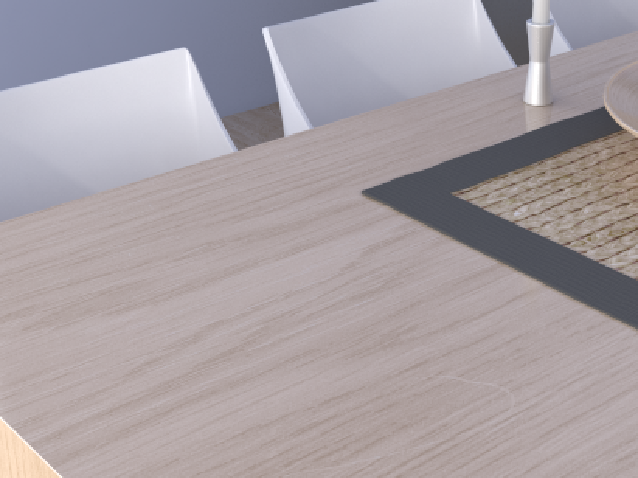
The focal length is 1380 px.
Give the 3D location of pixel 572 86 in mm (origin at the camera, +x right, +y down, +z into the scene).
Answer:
(386, -233, 2074)

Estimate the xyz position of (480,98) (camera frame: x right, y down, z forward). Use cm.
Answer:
(24, -21, 204)

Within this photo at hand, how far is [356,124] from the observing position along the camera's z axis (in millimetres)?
1956

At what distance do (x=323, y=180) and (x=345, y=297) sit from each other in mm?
315

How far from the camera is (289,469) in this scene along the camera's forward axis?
122cm

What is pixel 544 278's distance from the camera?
1.52 metres

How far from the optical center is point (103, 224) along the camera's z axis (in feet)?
5.53

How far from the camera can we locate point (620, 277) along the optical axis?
1512mm

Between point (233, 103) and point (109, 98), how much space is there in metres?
1.96

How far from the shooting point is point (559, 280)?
4.95 feet

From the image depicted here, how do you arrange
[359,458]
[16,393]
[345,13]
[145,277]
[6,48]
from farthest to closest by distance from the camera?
[6,48]
[345,13]
[145,277]
[16,393]
[359,458]

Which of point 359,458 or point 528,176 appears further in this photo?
point 528,176

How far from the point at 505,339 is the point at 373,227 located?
0.30 m

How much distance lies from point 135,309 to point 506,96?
2.56ft

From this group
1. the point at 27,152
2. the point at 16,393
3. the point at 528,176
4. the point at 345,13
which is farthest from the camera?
the point at 345,13

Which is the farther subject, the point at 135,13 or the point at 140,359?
the point at 135,13

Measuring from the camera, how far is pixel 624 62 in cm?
216

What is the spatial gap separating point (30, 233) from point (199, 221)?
20 cm

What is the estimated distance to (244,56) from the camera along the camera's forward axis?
13.0 feet

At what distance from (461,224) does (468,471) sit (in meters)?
0.49

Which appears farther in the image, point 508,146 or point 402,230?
point 508,146

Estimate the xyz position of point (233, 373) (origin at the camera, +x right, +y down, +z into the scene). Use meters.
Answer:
(-0.08, 0.13, 1.37)

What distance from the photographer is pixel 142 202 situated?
5.71ft
